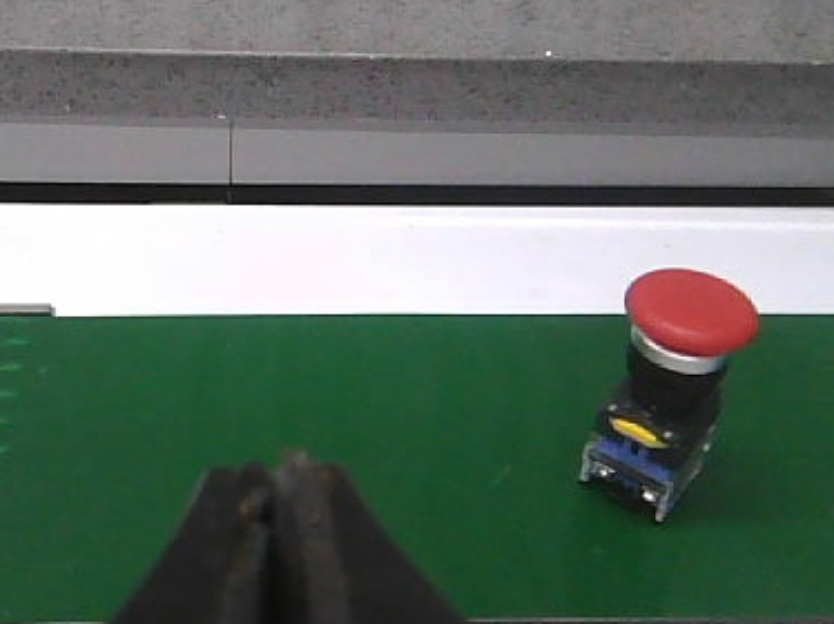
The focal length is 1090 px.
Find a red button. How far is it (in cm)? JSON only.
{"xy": [692, 313], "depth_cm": 33.9}
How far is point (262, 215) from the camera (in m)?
0.634
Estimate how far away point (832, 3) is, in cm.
65.9
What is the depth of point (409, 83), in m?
0.594
